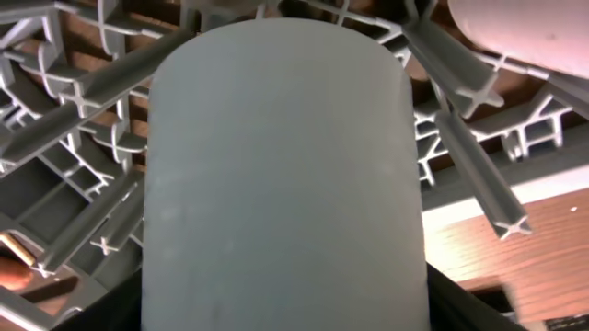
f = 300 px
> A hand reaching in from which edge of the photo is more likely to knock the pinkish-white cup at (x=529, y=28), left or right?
Right
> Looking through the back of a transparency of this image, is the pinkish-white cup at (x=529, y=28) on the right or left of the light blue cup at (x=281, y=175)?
Left
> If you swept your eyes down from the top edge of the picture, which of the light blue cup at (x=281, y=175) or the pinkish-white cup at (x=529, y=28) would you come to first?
The pinkish-white cup
